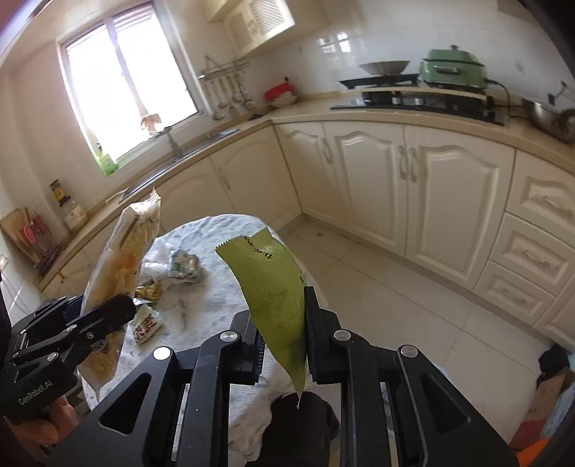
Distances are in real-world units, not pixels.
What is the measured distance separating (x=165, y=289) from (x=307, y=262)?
991 millimetres

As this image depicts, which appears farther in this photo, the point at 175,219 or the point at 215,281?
the point at 175,219

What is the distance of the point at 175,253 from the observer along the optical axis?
0.41 meters

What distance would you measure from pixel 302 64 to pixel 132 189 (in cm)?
148.5

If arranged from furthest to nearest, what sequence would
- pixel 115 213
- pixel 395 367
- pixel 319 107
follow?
1. pixel 319 107
2. pixel 115 213
3. pixel 395 367

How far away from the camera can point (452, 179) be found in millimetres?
569

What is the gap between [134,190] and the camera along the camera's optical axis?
37.90 inches

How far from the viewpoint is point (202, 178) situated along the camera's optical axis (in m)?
1.08

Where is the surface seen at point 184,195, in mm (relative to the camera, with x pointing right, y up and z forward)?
(-509, 211, 1059)

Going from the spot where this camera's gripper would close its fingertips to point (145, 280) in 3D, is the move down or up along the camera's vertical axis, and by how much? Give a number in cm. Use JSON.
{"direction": "down", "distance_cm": 5.3}

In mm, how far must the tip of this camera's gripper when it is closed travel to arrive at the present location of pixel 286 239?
1402

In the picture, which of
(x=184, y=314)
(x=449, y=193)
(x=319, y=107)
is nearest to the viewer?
(x=184, y=314)

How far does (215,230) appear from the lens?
0.52 metres

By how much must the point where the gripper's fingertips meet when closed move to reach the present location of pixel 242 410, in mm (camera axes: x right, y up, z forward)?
(-47, -162, 64)

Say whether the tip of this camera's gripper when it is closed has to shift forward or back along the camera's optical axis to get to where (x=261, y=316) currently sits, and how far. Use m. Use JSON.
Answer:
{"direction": "back", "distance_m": 0.047}

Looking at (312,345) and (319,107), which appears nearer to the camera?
(312,345)

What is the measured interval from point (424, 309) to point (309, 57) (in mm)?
1759

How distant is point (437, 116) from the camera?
1.599 ft

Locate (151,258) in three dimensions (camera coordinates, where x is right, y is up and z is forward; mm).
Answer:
(-269, -45, 399)

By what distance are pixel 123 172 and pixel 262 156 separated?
1.02 m

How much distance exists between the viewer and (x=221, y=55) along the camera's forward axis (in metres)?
1.28

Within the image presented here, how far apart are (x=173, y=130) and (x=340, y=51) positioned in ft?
4.29

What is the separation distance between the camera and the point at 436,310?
2.638ft

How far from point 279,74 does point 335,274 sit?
168.1 centimetres

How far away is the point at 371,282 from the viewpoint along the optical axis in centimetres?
105.4

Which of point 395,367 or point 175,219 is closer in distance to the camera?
point 395,367

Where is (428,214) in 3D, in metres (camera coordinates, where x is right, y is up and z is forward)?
(0.584, 0.085, 0.750)
